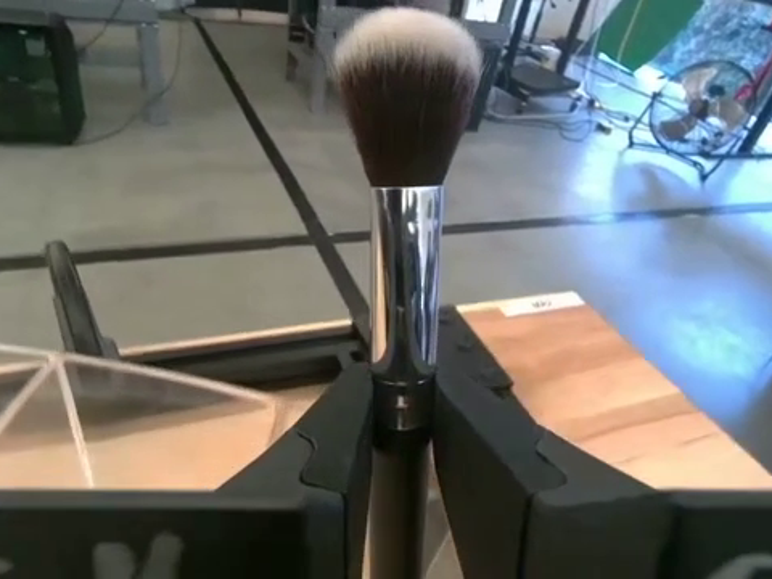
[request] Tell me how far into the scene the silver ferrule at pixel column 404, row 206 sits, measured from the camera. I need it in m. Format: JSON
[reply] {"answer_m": 0.089}
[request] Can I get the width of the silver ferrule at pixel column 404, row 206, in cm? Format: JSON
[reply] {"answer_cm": 1.2}
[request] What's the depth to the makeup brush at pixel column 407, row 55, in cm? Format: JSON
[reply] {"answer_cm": 8.1}
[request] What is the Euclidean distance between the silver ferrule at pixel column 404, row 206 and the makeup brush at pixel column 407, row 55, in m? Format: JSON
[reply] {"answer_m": 0.024}
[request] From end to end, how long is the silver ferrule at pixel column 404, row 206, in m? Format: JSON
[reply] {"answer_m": 0.035}
